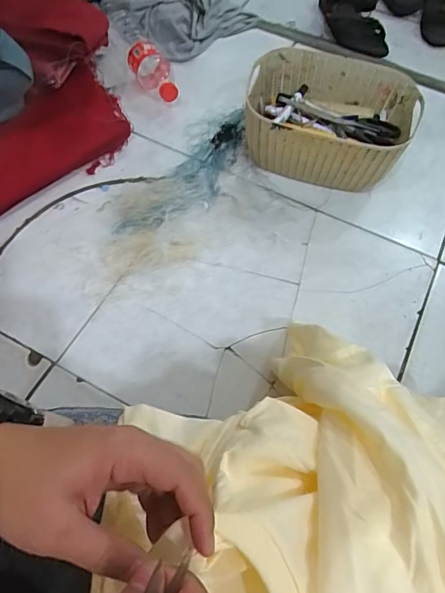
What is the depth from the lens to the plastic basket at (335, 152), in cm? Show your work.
Edge pixels: (245, 94), (416, 131)
Real size across the view ≈ 28.0 cm
Size in the image = √((416 − 245)² + (131 − 94)²) = 175 px
Focal length ≈ 430 px
Depth = focal length × real size ÷ size in the image = 430 × 28.0 ÷ 175 = 68.8 cm
